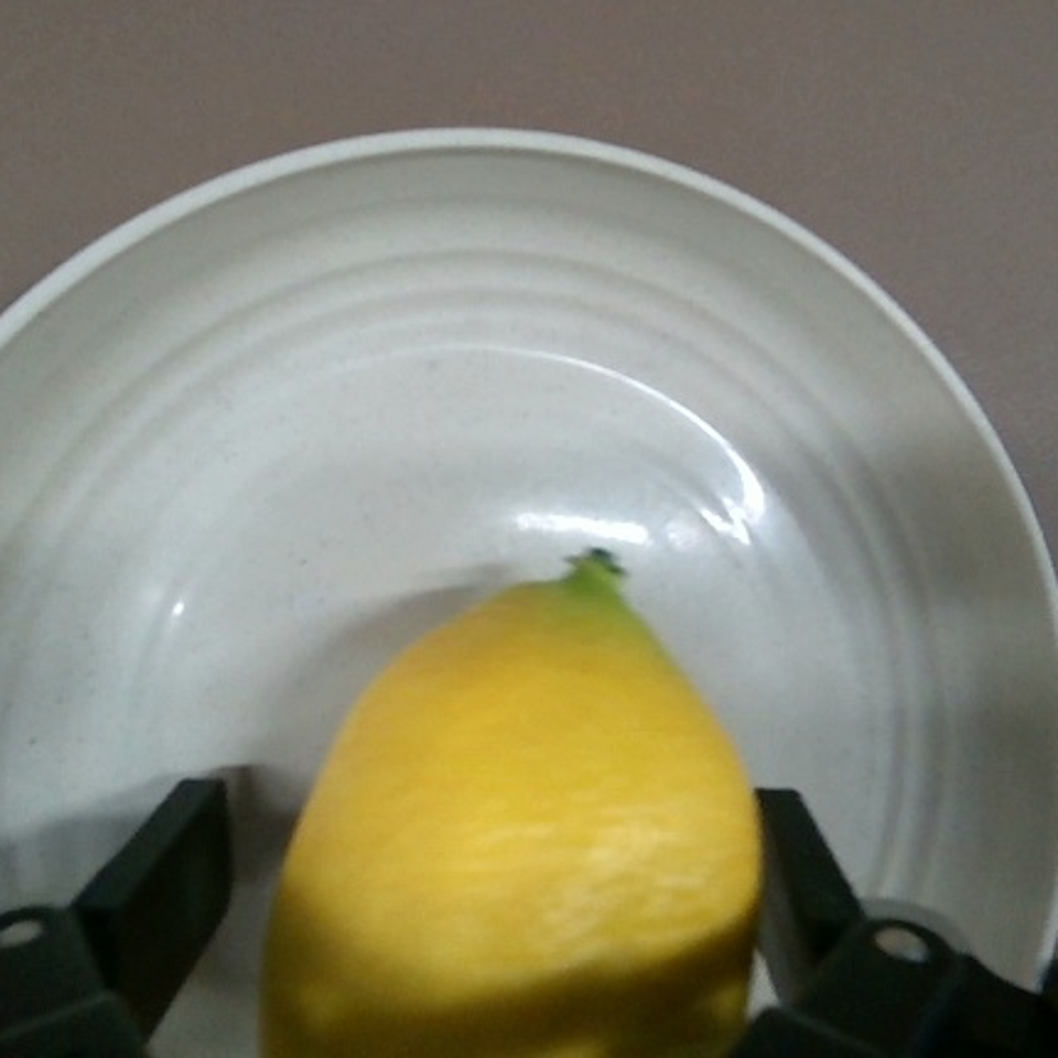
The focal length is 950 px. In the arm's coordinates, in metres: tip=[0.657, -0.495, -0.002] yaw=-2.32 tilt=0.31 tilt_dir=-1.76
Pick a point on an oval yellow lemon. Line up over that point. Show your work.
Oval yellow lemon: pixel (521, 840)
Going straight down, the gripper lands at: (490, 839)
Gap right in the image ≈ -0.007 m, ignoring height (the point only appears right of the landing spot because of the viewpoint)
Gap up in the image ≈ 0.016 m
Image right, in the arm's axes = (cos(yaw), sin(yaw)) = (cos(-2.32), sin(-2.32)) = (-0.681, -0.732)
Image up, in the arm's axes = (-sin(yaw), cos(yaw)) = (0.732, -0.681)
Move = gap right * image right + gap up * image up = -0.007 * (-0.681, -0.732) + 0.016 * (0.732, -0.681) = (0.016, -0.006) m
Target = tip + move = (0.657, -0.495) + (0.016, -0.006) = (0.673, -0.501) m
Length of the move = sqrt(0.016^2 + (-0.006)^2) = 0.017 m
Lined up before moving (within 0.02 m)? 0.017 < 0.02, so yes
